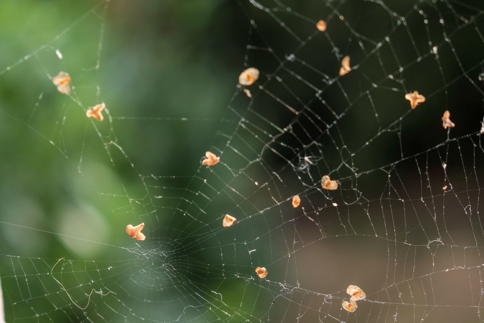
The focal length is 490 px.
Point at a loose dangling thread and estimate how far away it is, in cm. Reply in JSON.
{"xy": [69, 295], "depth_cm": 10.1}
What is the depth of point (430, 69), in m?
0.12
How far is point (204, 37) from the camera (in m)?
0.12
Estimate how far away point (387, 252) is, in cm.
13.3
